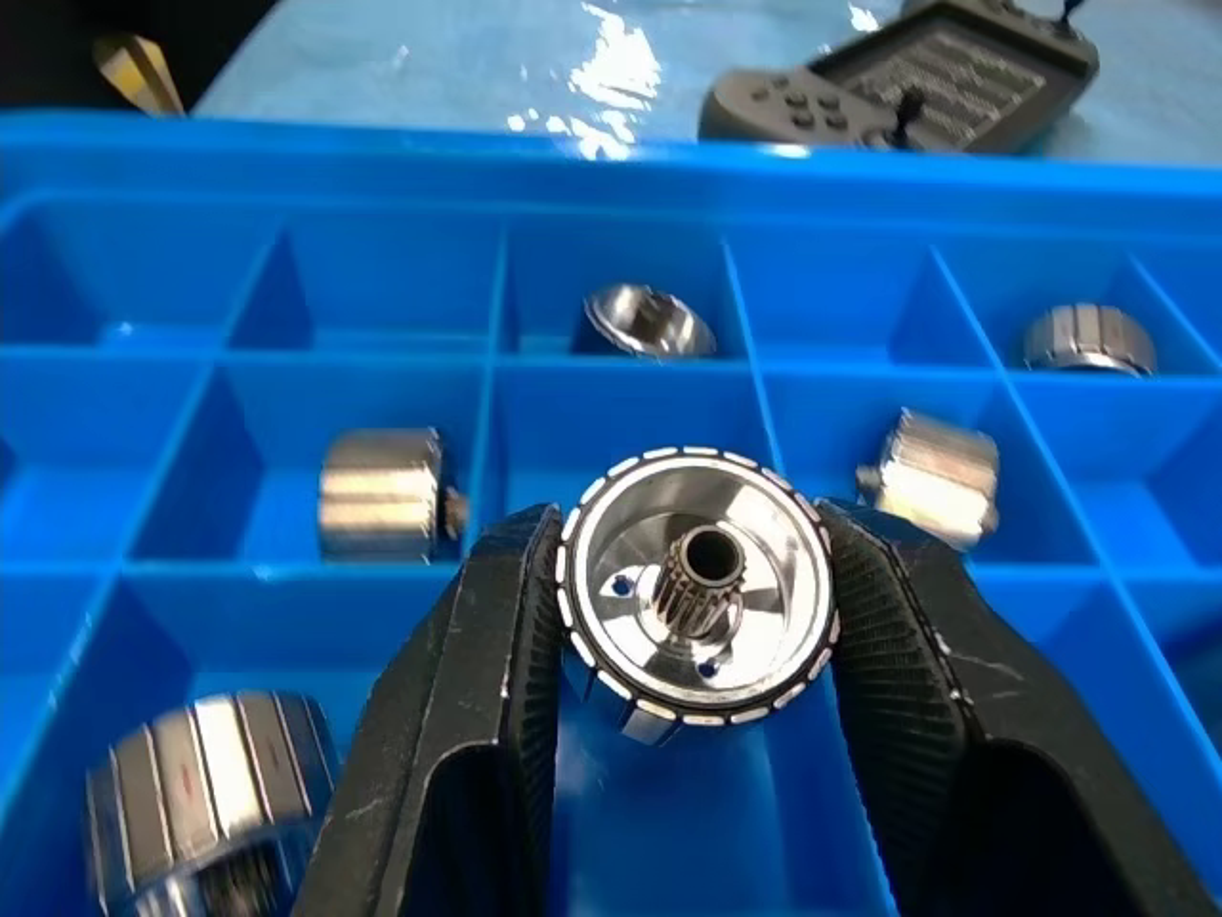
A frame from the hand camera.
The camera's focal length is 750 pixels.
After a horizontal mirror of the image, is the shiny metal roller seen at (1083, 335) found to the left or right of the ridged silver roller seen at (694, 564)?
left
If the ridged silver roller seen at (694, 564) were moved to the other side of the shiny metal roller seen at (1083, 335), which way would it travel in the picture, left or right?
right
For a time-of-flight sensor at the lens, would the ridged silver roller seen at (694, 564) or the shiny metal roller seen at (1083, 335) return its echo later? Answer the ridged silver roller seen at (694, 564) or the shiny metal roller seen at (1083, 335).
the shiny metal roller
Would the camera flash's light be stronger by the time it reached the shiny metal roller seen at (1083, 335) than at the ridged silver roller seen at (694, 564)?
no
If you crop this photo from the bottom edge upward, is the ridged silver roller seen at (694, 564) the last of the two to be cut away, compared with the shiny metal roller seen at (1083, 335)?
no
